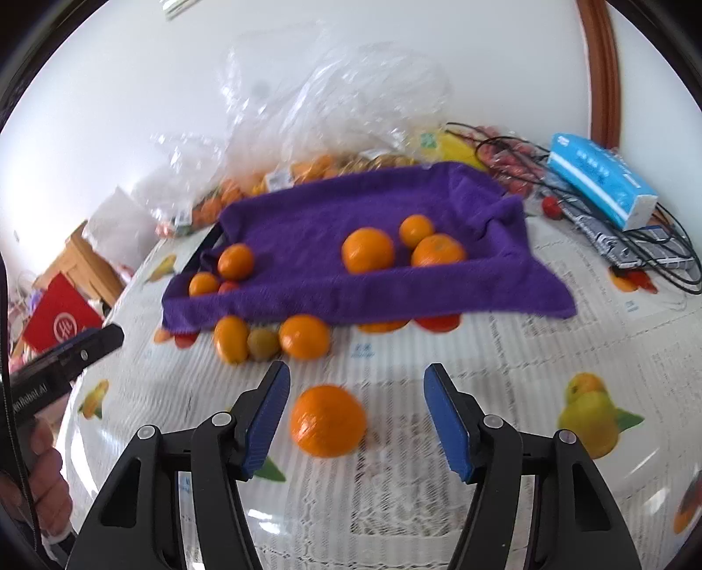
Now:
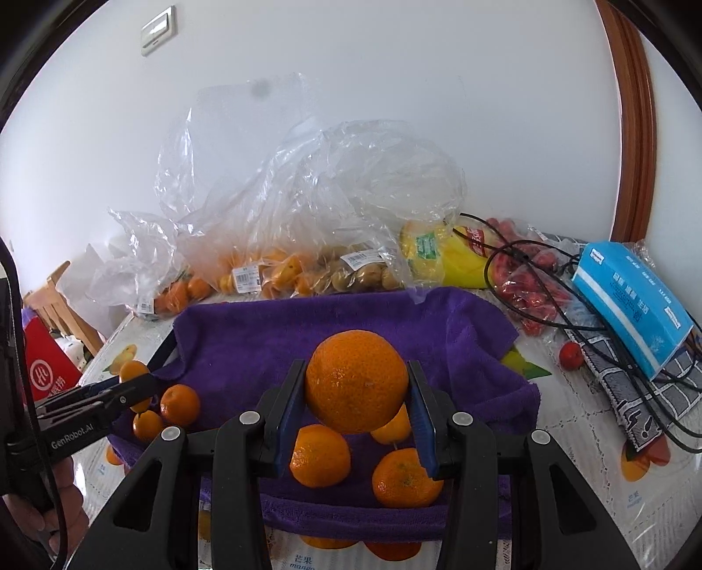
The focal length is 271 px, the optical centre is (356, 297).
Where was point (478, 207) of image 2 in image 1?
[468, 118]
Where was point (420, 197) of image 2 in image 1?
[419, 98]
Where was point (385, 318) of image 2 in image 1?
[401, 187]
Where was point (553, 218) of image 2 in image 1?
[534, 129]
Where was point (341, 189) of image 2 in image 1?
[361, 94]
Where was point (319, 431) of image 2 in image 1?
[367, 230]
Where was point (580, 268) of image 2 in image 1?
[552, 152]
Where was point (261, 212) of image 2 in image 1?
[295, 118]
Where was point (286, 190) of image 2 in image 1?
[317, 99]
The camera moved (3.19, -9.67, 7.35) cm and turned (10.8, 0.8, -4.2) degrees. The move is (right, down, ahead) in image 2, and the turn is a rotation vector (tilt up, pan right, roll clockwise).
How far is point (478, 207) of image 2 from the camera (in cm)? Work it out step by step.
In image 1: (468, 118)
Lens distortion: too large to triangulate
Depth ≈ 37.5 cm
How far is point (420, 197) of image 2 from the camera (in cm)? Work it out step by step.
In image 1: (419, 98)
Lens distortion: too large to triangulate
Depth ≈ 23.6 cm
